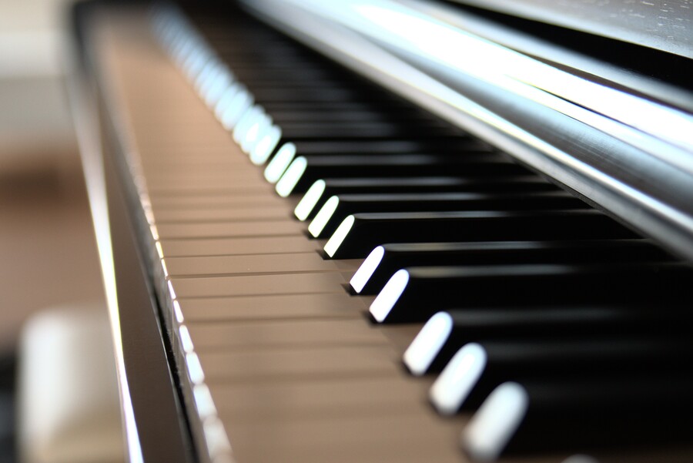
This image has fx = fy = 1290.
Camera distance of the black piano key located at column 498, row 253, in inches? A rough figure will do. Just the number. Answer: 14
